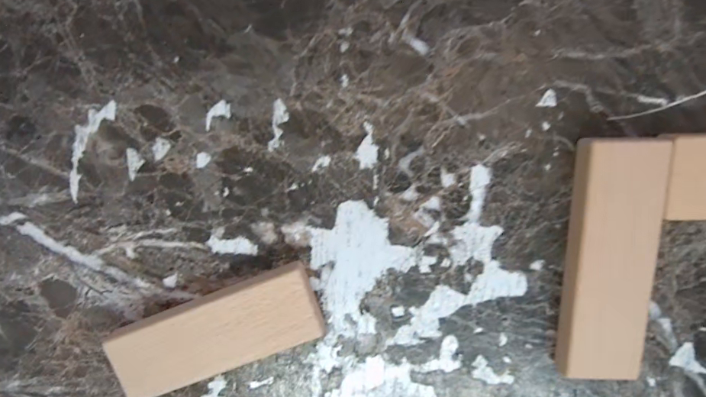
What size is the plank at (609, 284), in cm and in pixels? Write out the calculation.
Real span ≈ 8.8 cm
Opposite edges: (600, 378), (625, 140)
Span in the image = √((625 - 600)² + (378 - 140)²) = 239 px
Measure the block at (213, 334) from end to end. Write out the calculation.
Real span ≈ 9.0 cm
Opposite edges: (115, 371), (315, 297)
Span in the image = √((315 - 115)² + (371 - 297)²) = 213 px
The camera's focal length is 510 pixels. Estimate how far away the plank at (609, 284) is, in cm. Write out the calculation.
Depth = focal length · real span / span in the image = 510 · 8.8 / 239 = 18.8 cm
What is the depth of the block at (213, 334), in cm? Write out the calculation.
Depth = focal length · real span / span in the image = 510 · 9.0 / 213 = 21.5 cm
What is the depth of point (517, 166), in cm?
20.4
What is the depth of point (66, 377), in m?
0.235
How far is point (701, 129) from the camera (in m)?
0.197
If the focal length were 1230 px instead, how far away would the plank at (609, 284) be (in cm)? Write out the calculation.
Depth = focal length · real span / span in the image = 1230 · 8.8 / 239 = 45.3 cm
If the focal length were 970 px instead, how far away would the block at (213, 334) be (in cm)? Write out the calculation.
Depth = focal length · real span / span in the image = 970 · 9.0 / 213 = 41.0 cm
